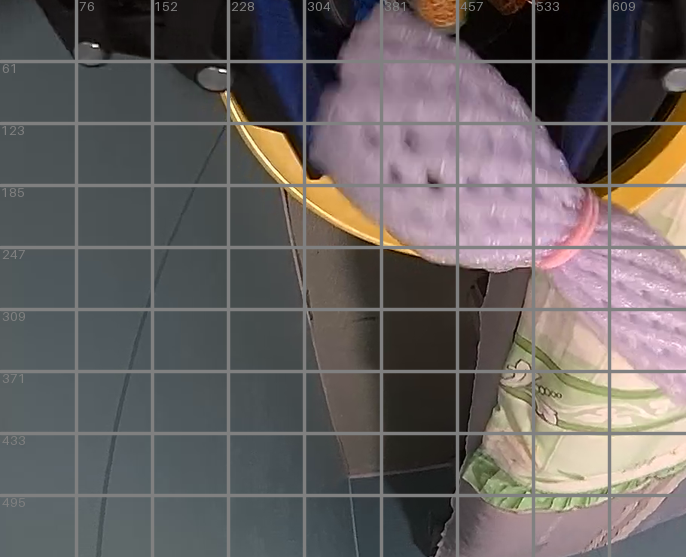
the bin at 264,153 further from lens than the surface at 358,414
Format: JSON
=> {"result": false}
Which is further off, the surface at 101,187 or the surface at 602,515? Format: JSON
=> {"result": "surface at 602,515"}
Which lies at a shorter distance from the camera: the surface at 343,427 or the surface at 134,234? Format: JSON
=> {"result": "surface at 134,234"}
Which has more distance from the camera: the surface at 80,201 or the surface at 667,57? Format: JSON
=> {"result": "surface at 80,201"}
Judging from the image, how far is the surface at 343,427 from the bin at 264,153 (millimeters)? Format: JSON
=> {"result_mm": 1308}
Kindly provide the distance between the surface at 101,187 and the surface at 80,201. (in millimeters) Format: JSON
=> {"result_mm": 25}
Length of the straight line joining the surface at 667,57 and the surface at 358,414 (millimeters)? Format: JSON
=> {"result_mm": 1376}
